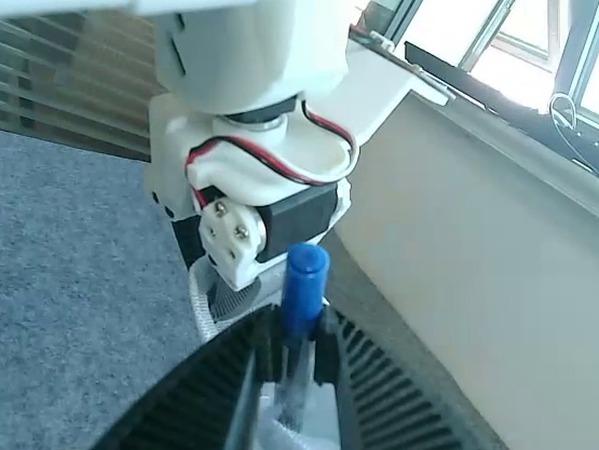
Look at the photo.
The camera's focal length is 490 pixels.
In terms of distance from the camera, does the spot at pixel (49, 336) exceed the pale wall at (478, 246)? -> Nope.
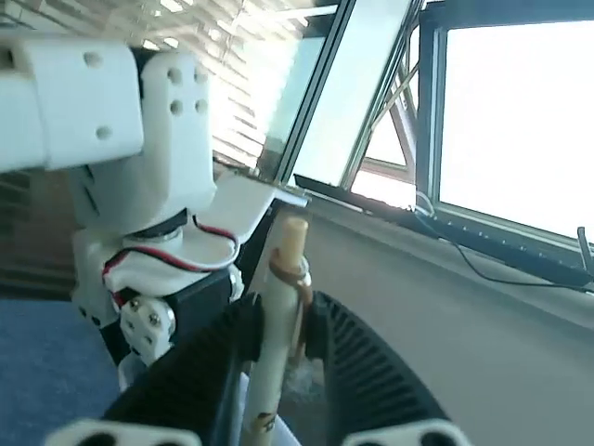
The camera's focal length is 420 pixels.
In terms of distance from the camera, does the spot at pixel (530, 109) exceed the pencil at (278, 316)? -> Yep.
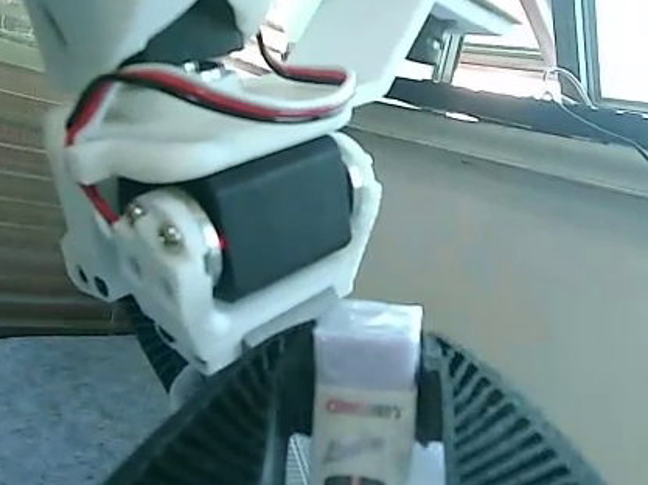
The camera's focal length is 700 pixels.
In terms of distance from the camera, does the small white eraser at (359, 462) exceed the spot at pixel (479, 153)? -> Nope.
